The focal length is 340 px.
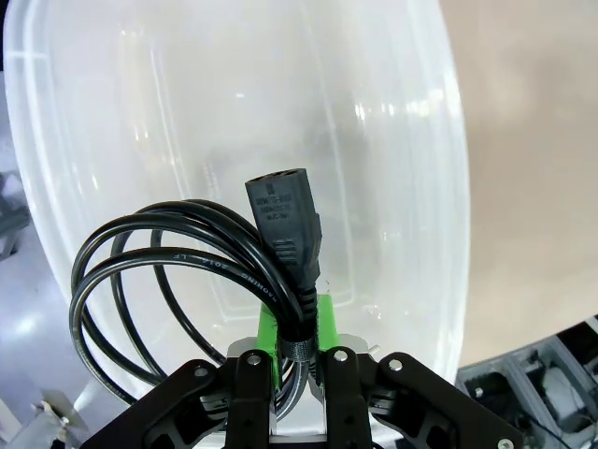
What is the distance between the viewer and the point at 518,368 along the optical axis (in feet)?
3.823

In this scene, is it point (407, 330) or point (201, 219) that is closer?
point (201, 219)

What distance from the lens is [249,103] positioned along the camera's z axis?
226mm

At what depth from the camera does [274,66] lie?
0.217 m

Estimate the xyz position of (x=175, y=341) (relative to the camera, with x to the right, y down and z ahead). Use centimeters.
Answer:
(-9.9, 9.0, 25.3)

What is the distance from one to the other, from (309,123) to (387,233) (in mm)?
104

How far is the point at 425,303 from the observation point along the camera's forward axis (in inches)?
11.33

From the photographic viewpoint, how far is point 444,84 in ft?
0.401

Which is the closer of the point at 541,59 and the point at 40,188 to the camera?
the point at 40,188

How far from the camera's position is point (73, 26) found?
0.150 metres

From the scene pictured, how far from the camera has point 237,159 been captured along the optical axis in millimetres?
239

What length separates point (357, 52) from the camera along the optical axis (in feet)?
0.701

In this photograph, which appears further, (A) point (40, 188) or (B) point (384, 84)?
(B) point (384, 84)

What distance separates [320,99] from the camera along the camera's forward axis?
0.224m

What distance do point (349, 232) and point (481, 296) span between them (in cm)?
15.1

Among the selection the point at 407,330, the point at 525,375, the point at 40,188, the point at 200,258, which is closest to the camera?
the point at 200,258

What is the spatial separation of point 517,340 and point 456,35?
0.313 metres

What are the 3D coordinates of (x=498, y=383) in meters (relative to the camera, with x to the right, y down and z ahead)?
(0.886, 0.669, 1.203)

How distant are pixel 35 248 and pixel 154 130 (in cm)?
156.1

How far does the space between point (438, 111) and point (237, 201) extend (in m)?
0.162

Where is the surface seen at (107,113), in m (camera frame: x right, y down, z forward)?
(-0.133, -0.082, 0.201)

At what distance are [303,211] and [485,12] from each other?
0.775 ft

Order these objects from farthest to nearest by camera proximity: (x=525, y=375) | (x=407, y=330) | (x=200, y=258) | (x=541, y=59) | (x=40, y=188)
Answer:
1. (x=525, y=375)
2. (x=407, y=330)
3. (x=541, y=59)
4. (x=40, y=188)
5. (x=200, y=258)
